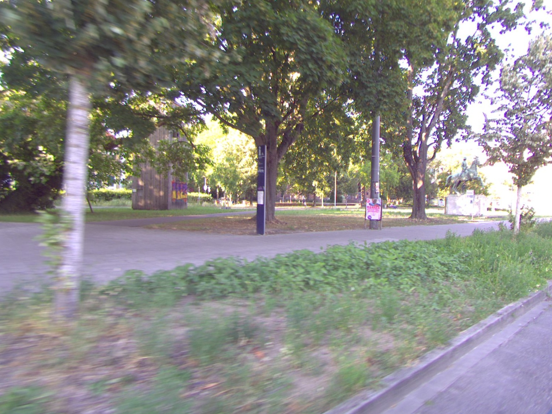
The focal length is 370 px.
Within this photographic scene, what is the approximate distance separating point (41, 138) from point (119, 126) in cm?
374

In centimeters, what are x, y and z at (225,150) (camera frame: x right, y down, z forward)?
(-623, -669, 4520)

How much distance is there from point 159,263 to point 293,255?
110 inches

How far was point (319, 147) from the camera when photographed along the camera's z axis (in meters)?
23.4

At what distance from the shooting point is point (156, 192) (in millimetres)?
28290

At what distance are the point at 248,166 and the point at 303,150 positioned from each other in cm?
2114

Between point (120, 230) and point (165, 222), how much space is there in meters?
3.64

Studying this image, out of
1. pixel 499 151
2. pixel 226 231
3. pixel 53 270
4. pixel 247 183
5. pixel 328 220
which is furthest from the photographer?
pixel 247 183

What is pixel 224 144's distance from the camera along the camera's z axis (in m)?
46.4

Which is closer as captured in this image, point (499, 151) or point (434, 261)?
point (434, 261)

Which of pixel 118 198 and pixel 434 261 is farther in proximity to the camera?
pixel 118 198

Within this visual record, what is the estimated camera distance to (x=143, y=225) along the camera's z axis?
1365cm

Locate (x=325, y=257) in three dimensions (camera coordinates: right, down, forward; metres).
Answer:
(0.98, 0.97, 7.33)

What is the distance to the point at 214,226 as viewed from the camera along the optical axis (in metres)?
13.5

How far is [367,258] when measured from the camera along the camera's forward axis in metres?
6.66

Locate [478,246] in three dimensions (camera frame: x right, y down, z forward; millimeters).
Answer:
(5076, 956, 9127)

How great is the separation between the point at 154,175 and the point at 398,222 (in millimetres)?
18457

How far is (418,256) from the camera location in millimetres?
7521

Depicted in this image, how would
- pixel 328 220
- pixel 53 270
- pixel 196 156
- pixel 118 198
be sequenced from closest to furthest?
pixel 53 270, pixel 328 220, pixel 196 156, pixel 118 198

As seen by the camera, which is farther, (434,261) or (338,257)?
(434,261)

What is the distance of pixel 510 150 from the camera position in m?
12.5

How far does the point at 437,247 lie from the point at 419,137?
15689mm

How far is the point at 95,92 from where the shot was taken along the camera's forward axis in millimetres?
3707
